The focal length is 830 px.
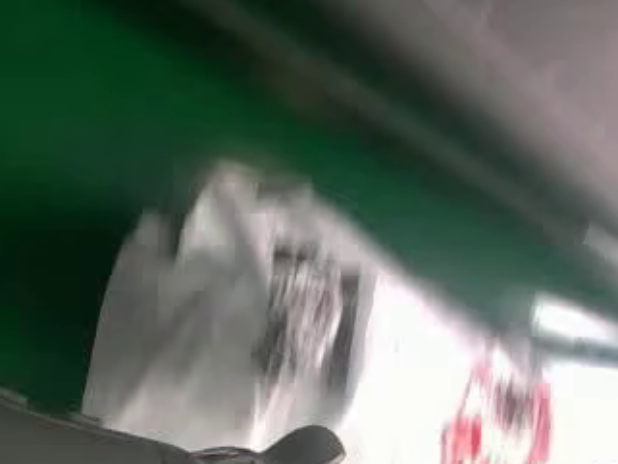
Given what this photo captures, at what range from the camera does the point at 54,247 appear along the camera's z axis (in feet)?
0.76

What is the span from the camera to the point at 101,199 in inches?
9.39

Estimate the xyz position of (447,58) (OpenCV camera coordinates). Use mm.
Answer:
(37, -46, 220)

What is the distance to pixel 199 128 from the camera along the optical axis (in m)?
0.26

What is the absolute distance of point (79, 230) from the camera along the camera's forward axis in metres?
0.24

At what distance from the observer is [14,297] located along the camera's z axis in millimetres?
226

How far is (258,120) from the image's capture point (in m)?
0.27

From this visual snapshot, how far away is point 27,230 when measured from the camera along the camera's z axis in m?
0.23

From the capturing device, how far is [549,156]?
0.27 m

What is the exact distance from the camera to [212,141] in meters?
0.26
